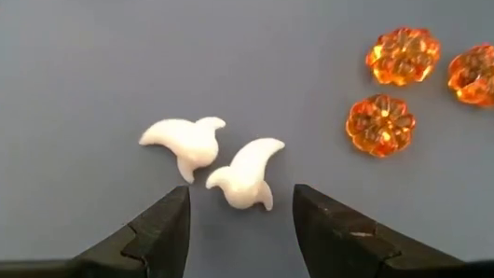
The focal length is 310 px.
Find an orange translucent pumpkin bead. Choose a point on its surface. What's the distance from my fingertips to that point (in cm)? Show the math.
Where the fingertips would meet: pixel (241, 206), depth ~ 10.9 cm
Orange translucent pumpkin bead: pixel (403, 57), depth ~ 11.4 cm
Forward = object depth - fingertip depth = 11.4 - 10.9 = 0.5 cm
Right of the fingertips ~ 6.2 cm
Down from the fingertips ~ -5.5 cm
Total distance = sqrt(forward**2 + right**2 + down**2) = sqrt(0.5**2 + 6.2**2 + (-5.5)**2) = 8.3 cm
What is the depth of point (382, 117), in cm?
11.2
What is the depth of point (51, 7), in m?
0.140
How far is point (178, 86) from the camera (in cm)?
12.7
